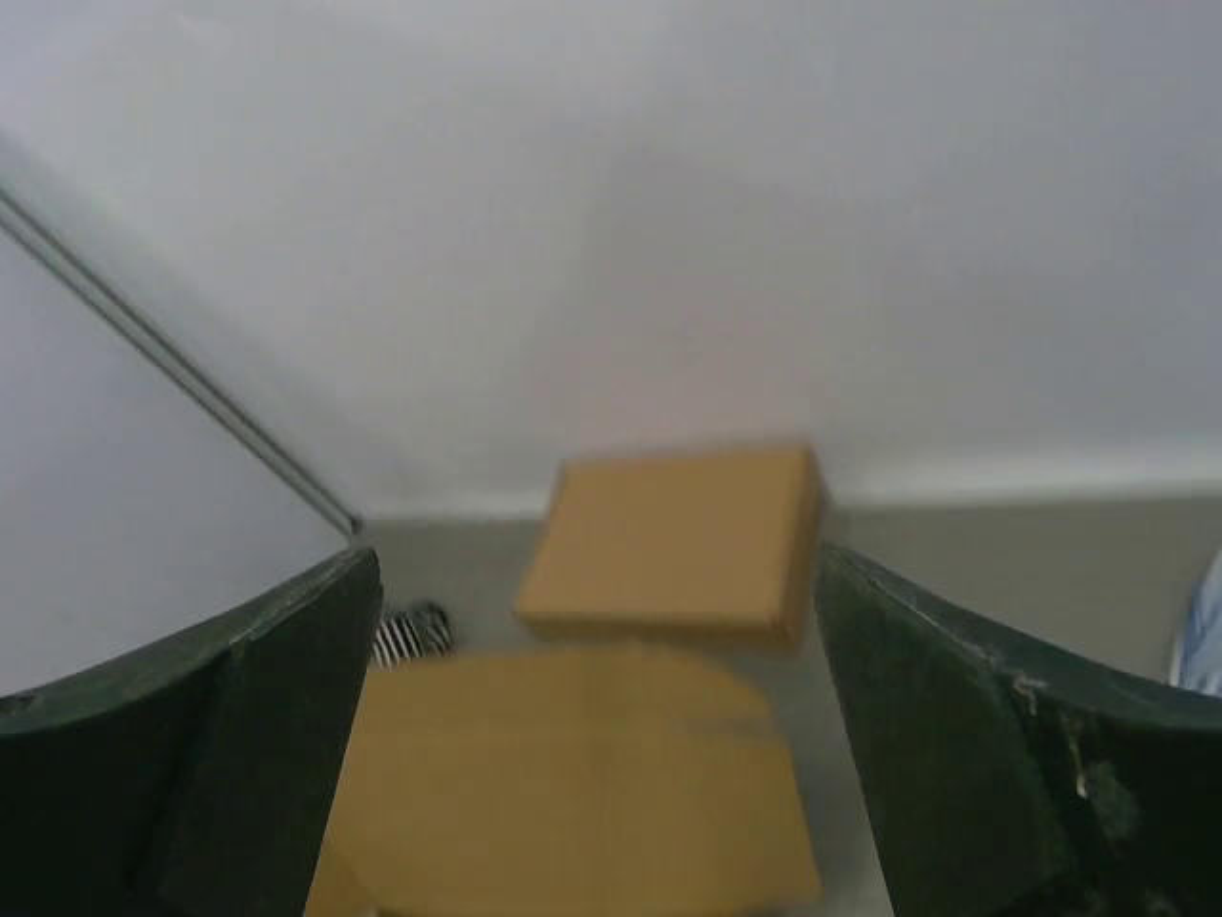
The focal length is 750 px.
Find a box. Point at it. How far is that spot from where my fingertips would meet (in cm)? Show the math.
Where the fingertips would meet: at (589, 557), depth ≈ 14.9 cm
Box: at (690, 543), depth ≈ 66.2 cm
Ahead = object depth - fingertip depth = 66.2 - 14.9 = 51.3 cm
Right of the fingertips ≈ 8.1 cm
Down from the fingertips ≈ 4.9 cm
Total distance = √(ahead² + right² + down²) = √(51.3² + 8.1² + 4.9²) = 52.2 cm
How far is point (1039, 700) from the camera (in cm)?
7.3
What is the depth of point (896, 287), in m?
0.547
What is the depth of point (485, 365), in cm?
74.4
